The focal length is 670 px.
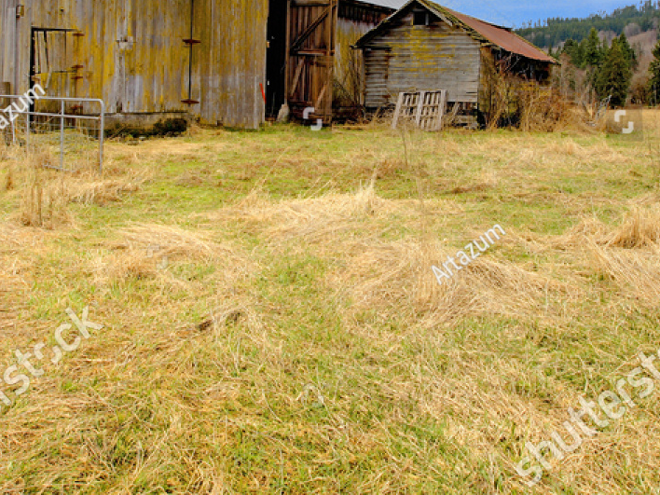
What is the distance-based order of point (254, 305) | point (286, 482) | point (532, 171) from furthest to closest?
point (532, 171)
point (254, 305)
point (286, 482)

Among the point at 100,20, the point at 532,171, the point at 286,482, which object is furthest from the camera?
the point at 100,20

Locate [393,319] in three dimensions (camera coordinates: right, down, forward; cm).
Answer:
(42, 46, 450)

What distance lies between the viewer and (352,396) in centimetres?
342

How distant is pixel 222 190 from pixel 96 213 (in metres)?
2.14

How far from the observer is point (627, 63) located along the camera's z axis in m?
61.7

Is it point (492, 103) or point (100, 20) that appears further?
point (492, 103)

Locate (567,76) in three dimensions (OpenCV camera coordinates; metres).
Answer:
(13.41, -9.71, 37.11)

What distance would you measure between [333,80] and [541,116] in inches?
281

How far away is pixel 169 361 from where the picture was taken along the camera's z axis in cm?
374

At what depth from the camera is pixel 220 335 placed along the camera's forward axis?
4.11m

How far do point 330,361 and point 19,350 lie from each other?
1759mm

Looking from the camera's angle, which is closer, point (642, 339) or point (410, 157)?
point (642, 339)

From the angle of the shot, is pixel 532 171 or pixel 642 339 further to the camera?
pixel 532 171

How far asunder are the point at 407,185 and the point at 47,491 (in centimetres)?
801

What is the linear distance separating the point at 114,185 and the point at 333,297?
531cm

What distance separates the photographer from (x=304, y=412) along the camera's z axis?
10.7ft

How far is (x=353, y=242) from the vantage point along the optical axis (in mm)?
6185

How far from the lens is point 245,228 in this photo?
6.94 meters

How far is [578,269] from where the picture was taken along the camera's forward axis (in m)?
5.53

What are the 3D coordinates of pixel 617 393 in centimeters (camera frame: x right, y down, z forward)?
(145, 72, 352)

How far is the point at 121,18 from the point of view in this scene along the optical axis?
50.9ft

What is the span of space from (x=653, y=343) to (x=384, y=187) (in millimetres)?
6059
